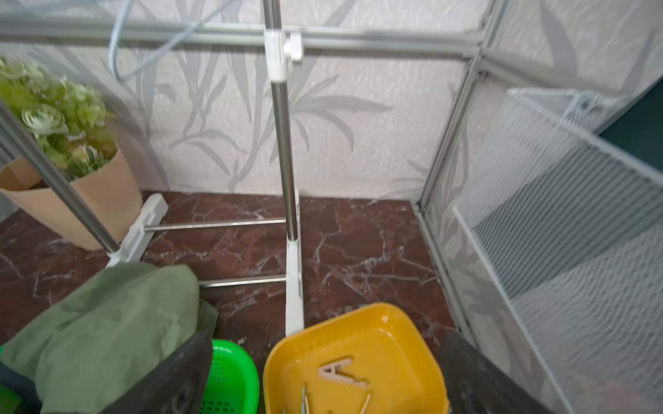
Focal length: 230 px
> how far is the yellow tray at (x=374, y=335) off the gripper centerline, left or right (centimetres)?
8.9 cm to the right.
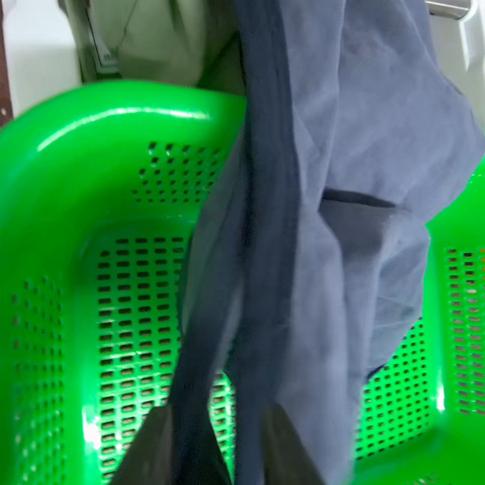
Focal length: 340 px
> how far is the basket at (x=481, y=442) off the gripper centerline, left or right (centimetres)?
21.8 cm to the right.
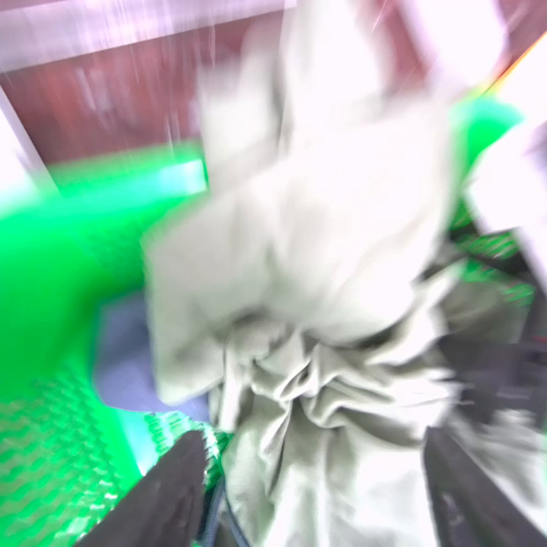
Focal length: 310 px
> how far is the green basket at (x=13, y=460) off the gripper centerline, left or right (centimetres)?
12.3 cm to the left.
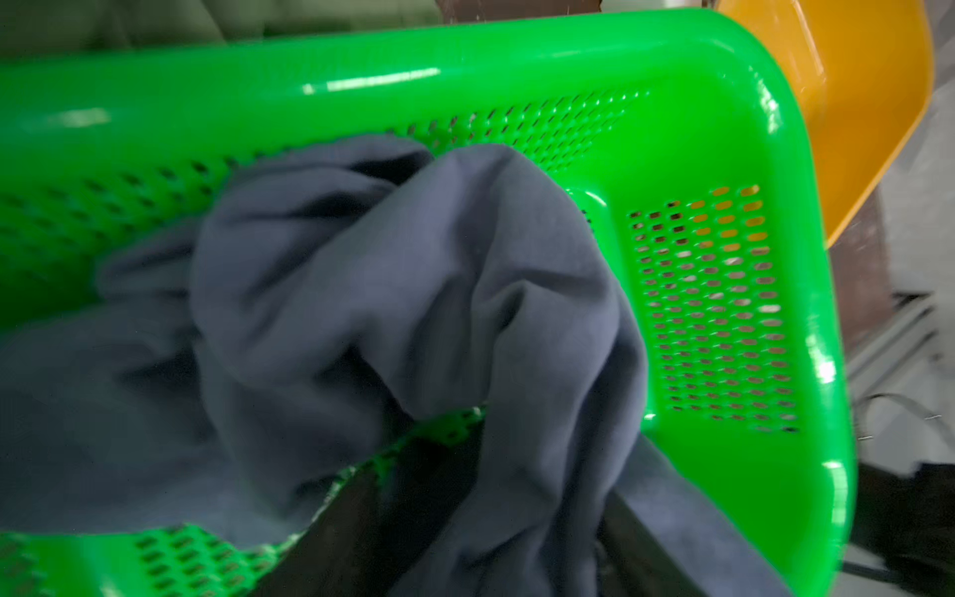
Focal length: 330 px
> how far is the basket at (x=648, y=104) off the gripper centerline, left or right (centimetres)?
7.9 cm to the right.
